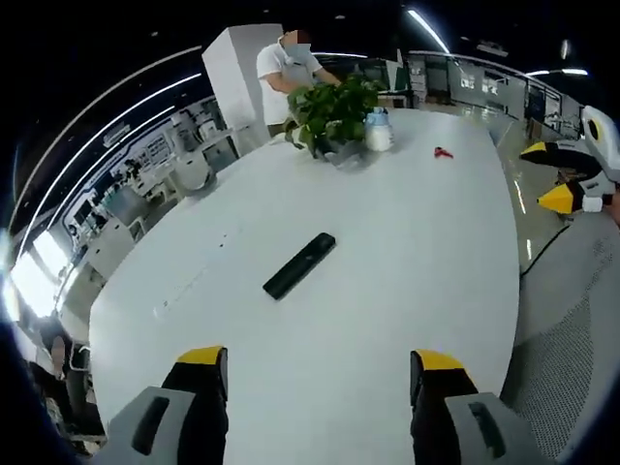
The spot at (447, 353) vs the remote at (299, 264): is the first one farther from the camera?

No

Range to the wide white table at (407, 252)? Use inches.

Approx. 12.8 in

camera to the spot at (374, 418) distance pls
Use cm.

Approx. 17.2 cm

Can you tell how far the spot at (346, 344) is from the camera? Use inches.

Approx. 9.8 in

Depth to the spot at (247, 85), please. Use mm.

Approx. 1842 mm

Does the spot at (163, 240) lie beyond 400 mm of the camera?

Yes

